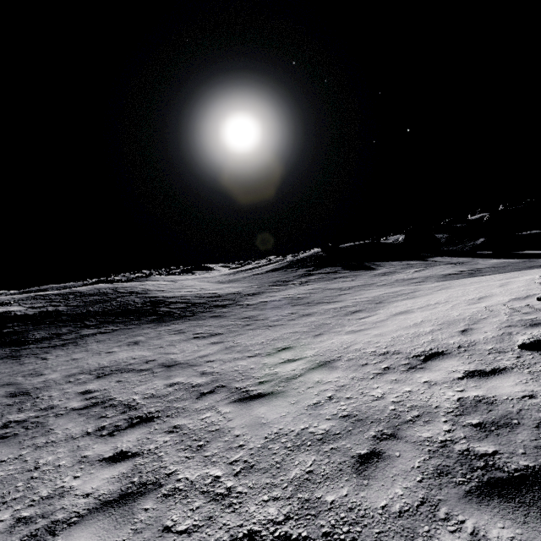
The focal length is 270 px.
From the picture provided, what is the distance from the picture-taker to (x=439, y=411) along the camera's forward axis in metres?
3.46

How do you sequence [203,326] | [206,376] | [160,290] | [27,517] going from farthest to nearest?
[160,290] > [203,326] > [206,376] > [27,517]

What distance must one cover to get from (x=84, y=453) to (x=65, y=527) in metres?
1.75

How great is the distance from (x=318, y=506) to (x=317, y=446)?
0.81 metres

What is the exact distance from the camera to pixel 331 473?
120 inches

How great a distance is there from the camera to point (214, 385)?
6.56m

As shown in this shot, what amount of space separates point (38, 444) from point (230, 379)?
12.8ft

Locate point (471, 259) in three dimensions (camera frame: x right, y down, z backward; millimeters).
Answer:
(16572, -872, -22328)

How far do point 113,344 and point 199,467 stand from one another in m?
10.3

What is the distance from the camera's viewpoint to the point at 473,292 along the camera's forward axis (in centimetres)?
871

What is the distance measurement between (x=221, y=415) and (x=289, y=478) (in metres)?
2.20

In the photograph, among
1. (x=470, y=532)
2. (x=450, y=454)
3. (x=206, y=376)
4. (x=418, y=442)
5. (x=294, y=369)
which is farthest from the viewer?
(x=206, y=376)

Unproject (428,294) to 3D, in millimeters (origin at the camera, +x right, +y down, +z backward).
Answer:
(6148, 934, -10492)

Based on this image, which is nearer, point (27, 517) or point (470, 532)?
point (470, 532)

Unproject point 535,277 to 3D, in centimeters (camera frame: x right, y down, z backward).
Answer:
(802, 22, -819)

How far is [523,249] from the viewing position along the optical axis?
2126 inches

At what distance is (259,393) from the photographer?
5.58m

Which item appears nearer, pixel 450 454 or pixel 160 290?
pixel 450 454

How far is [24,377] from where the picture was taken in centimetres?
955

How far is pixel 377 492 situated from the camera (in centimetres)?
267

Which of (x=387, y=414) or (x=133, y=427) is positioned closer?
(x=387, y=414)

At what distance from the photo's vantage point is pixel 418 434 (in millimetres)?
3209

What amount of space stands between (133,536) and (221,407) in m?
2.57
